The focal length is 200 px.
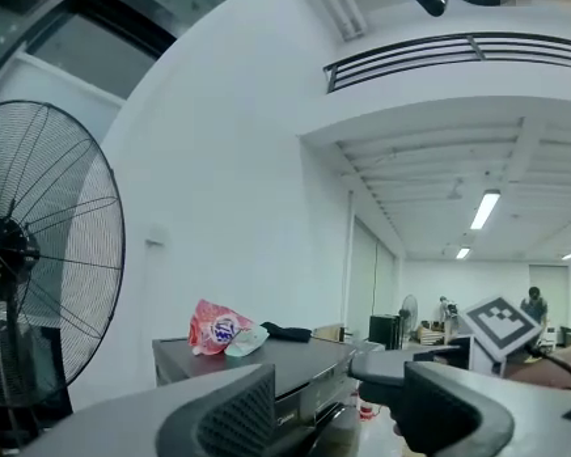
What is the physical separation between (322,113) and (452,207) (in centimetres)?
238.0

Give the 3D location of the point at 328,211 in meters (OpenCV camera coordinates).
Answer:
(0.444, -0.189, 2.088)

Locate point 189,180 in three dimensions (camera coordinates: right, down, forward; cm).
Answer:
(-50.3, -25.7, 104.8)

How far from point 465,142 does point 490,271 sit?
416.0 cm

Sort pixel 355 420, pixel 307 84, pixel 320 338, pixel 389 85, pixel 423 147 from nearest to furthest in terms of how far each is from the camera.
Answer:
pixel 355 420 < pixel 320 338 < pixel 389 85 < pixel 423 147 < pixel 307 84

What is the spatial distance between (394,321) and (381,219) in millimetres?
1839

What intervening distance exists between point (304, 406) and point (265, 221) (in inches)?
46.26

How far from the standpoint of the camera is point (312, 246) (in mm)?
1813

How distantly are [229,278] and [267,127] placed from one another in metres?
1.106

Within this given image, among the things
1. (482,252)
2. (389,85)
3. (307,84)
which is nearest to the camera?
(389,85)

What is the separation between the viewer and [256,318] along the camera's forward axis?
1248 mm

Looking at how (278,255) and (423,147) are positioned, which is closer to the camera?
(278,255)

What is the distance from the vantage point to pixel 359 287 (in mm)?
2914

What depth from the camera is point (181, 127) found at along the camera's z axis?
1019 millimetres

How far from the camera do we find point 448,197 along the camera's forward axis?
69.06 inches

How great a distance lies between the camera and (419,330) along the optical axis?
136.08 inches

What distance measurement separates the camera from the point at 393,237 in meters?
3.872

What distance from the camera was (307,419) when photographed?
1.077ft

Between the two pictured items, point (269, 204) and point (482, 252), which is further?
point (482, 252)

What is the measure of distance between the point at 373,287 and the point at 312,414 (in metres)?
3.640

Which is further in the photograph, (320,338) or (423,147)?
(423,147)

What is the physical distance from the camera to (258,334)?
58.9 cm

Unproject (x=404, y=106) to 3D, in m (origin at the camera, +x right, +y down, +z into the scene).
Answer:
(0.791, -0.938, 1.197)
